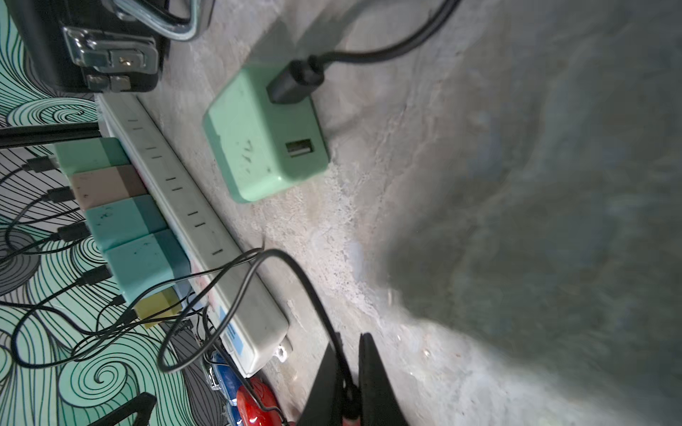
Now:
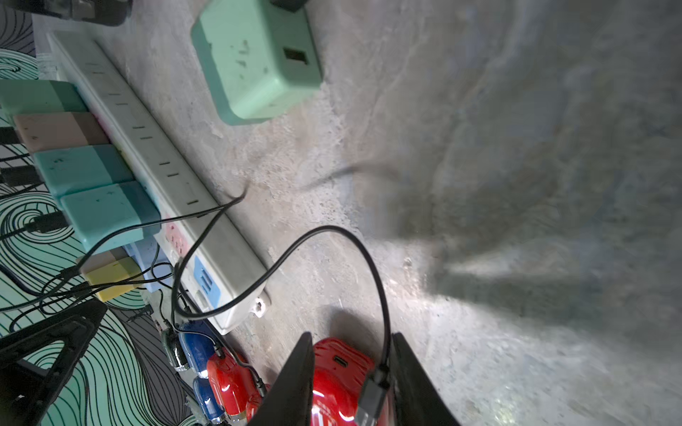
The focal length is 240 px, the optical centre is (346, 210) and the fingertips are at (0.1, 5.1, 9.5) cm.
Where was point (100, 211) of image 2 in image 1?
[138, 263]
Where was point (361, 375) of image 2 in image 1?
out of view
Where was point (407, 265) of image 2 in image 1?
[426, 354]
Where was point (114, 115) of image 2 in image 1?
[149, 169]
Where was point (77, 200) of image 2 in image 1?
[118, 253]
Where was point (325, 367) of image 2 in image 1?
out of view
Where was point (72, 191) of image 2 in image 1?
[114, 245]
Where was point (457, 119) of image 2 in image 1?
[475, 224]
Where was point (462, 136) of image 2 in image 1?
[482, 242]
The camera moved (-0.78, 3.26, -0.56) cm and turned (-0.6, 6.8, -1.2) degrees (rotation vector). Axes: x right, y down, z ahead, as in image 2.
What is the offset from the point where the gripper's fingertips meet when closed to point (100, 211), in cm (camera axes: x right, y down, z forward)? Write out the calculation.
Same point in image 1: (138, 263)
Lens distortion: small, but non-square pixels can throw off triangulation
Estimated depth ≈ 17.1 cm
Right of the camera = (x - centre x) * depth / focal length = (100 - 346) * 17.1 / 240 = -17.5 cm
Down from the camera = (y - centre y) * depth / focal length = (211 - 210) * 17.1 / 240 = 0.1 cm
Offset = (right, down, depth) - fingertips = (-17.5, 0.1, 17.1) - (0.1, 5.1, 9.5) = (-17.6, -5.0, 7.6) cm
Would the fingertips close on that exact spot? no
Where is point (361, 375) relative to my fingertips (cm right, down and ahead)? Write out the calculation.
Same point in image 1: out of view, so can't triangulate
Estimated depth ≈ 12.8 cm
Right of the camera ≈ 0.7 cm
Down from the camera ≈ 8.2 cm
Offset = (right, down, depth) - fingertips = (0.7, 8.2, 12.8) - (0.1, 5.1, 9.5) = (0.6, 3.1, 3.3) cm
Would the fingertips close on that exact spot? no
